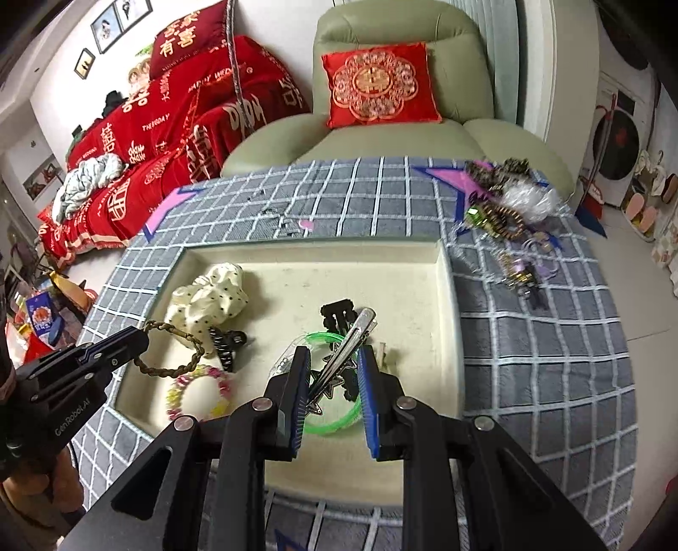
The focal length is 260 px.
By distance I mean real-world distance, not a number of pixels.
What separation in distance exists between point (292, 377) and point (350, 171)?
1.169 ft

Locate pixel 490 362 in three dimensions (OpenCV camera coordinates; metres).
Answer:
(0.127, 0.059, 0.177)

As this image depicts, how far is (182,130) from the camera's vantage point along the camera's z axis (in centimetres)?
116.8

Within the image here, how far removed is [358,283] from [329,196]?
15.8 centimetres

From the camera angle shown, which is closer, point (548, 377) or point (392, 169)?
point (548, 377)

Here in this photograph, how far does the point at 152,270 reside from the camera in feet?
1.09

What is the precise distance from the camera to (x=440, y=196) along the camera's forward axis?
1.000 ft

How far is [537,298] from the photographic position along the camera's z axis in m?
0.20

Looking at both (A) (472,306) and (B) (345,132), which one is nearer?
(A) (472,306)

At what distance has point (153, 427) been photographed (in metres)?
0.18

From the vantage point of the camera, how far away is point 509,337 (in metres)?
0.18

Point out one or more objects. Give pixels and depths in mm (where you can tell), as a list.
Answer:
- green bangle (335, 420)
- silver hair clip (345, 350): 124 mm

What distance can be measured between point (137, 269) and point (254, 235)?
229 millimetres

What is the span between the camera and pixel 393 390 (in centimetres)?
8.3

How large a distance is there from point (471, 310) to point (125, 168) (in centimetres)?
215.4

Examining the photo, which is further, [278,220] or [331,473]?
[278,220]

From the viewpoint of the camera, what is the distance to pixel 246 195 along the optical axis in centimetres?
39.1

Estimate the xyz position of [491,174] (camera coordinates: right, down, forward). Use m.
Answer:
(0.209, -0.150, 0.271)
